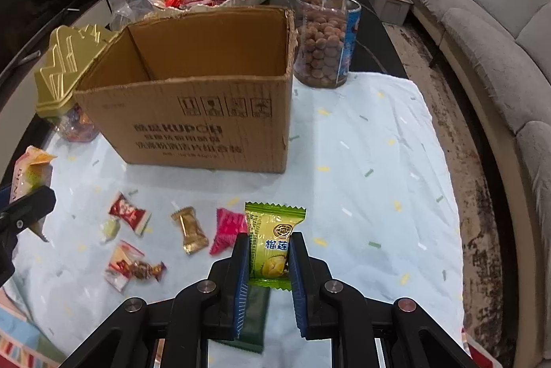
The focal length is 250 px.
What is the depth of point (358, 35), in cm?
48.5
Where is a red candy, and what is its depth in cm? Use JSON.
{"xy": [128, 212], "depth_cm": 27.0}
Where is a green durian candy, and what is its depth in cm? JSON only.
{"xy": [271, 246], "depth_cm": 11.3}
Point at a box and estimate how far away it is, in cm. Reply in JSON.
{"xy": [202, 123], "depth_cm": 22.6}
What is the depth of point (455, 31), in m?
0.697
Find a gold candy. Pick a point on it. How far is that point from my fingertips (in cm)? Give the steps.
Where the fingertips would meet: at (271, 241), depth ≈ 12.9 cm
Gold candy: at (190, 230), depth ≈ 26.3 cm
Forward = object depth - fingertip depth = 26.3 - 12.9 = 13.4 cm
Right of the fingertips ≈ -9.0 cm
Down from the fingertips ≈ 2.8 cm
Total distance = sqrt(forward^2 + right^2 + down^2) = sqrt(13.4^2 + (-9.0)^2 + 2.8^2) = 16.4 cm
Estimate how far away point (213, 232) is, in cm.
27.4
